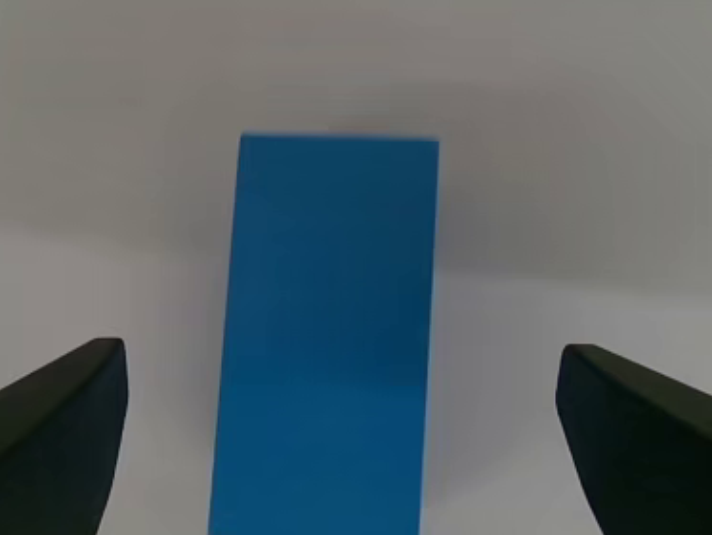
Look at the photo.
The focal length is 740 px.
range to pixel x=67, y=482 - 82 millimeters
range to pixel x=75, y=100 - 195 millimeters
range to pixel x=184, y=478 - 183 millimeters
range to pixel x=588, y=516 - 178 millimeters
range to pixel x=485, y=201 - 191 millimeters
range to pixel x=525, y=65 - 194 millimeters
